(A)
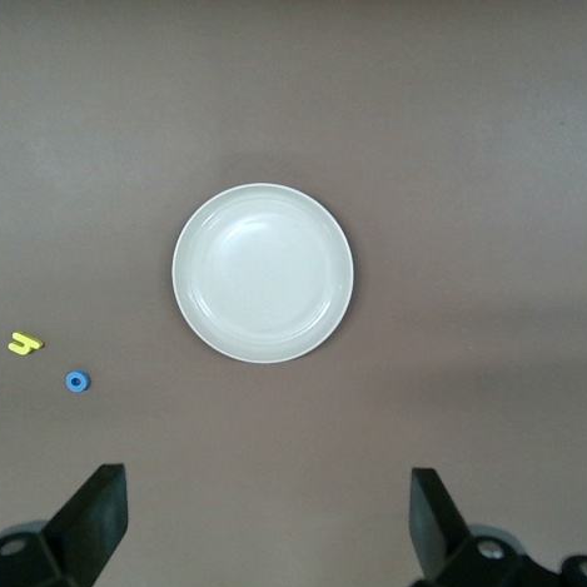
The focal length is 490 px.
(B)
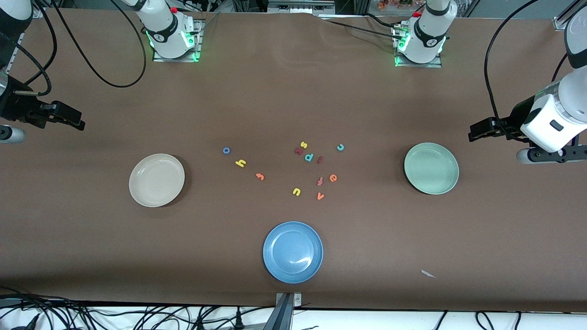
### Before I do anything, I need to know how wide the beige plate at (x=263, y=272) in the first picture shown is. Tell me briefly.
I'd say 20.3 centimeters.

